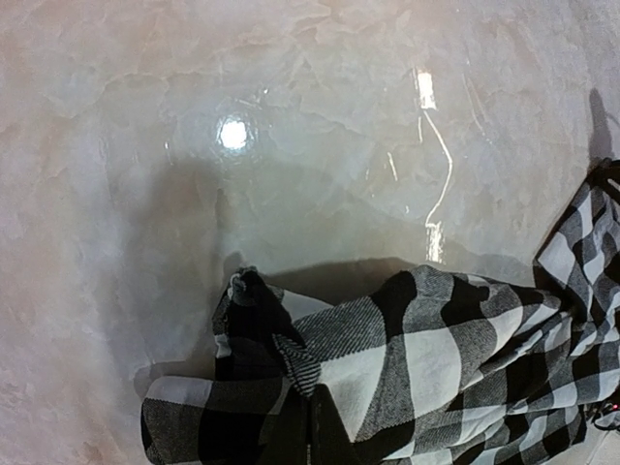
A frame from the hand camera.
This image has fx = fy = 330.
Pixel (581, 170) is at a depth of 25.0 cm.
The photo places pixel (110, 33) at a depth of 13.0 cm.
Pixel (581, 170) and pixel (469, 67) sit about 18.2 cm from each other.
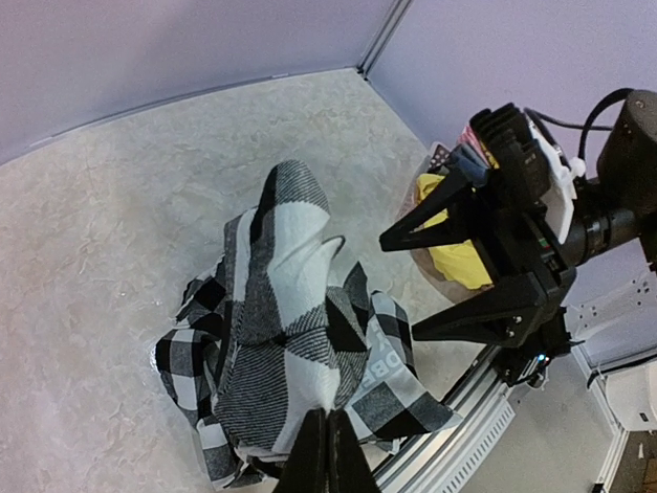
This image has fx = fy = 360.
Pixel (119, 350) is at a depth of 38.8 cm.
The photo places pixel (425, 365) at a depth of 54.7 cm.
Pixel (422, 52) and pixel (83, 219) sit about 80.8 cm from each other.
